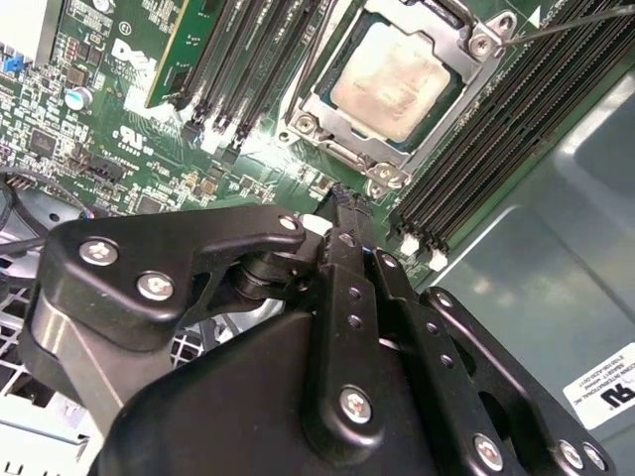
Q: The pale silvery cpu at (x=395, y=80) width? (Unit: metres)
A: 0.043 m
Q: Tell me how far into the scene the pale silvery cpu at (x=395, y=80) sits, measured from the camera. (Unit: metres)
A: 0.173 m
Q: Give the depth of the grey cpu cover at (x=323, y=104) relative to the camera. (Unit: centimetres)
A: 17.9 cm
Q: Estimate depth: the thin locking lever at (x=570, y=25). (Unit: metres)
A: 0.161 m
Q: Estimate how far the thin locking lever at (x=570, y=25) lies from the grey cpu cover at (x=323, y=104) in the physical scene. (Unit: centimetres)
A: 10.7 cm
